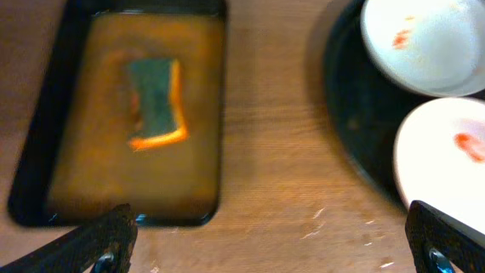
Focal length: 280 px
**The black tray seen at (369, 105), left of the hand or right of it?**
Right

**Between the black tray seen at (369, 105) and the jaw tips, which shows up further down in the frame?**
The jaw tips

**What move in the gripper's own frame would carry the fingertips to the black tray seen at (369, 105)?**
Right 0.118 m, then down 0.060 m, then forward 0.240 m

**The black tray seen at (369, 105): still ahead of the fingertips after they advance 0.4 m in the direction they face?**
No

